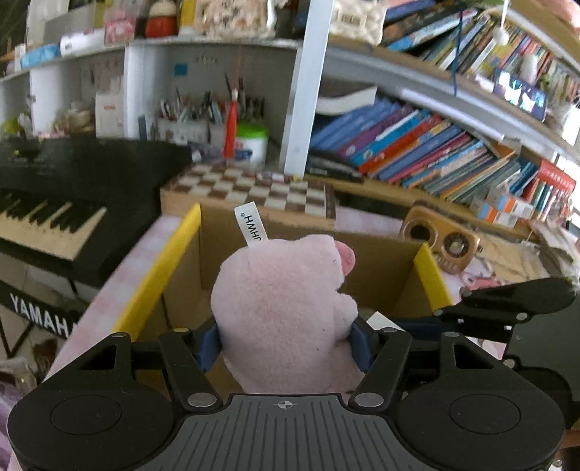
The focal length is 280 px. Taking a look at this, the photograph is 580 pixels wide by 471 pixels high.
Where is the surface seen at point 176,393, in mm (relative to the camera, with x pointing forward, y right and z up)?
(59, -28, -39)

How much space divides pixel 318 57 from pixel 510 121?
0.523 m

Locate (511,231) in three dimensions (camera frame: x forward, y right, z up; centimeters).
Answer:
(57.7, 57.5, 1.7)

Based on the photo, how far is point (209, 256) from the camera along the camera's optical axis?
0.296m

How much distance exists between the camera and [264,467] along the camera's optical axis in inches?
1.51

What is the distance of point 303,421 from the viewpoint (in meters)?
0.052

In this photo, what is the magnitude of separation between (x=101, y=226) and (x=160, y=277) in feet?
0.865

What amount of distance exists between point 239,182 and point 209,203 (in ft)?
0.257

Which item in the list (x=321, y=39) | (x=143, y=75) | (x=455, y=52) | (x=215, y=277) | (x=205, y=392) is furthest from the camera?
(x=143, y=75)

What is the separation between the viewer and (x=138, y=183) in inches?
17.36

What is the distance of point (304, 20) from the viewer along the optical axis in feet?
1.351

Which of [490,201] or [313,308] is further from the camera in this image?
[490,201]

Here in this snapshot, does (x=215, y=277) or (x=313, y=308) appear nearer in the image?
(x=313, y=308)

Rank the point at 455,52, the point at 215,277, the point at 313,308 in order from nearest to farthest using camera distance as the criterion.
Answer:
the point at 313,308, the point at 215,277, the point at 455,52

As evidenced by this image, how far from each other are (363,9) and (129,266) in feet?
1.846

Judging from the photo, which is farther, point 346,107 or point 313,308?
point 346,107

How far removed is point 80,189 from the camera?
415 millimetres

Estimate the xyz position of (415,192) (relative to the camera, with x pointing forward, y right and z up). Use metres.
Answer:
(0.621, 0.294, 0.104)

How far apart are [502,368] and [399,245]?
0.219 m

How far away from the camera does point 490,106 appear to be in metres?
0.508

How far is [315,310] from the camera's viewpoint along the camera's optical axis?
113mm

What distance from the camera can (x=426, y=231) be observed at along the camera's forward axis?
434mm

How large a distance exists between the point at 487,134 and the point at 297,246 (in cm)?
65.3
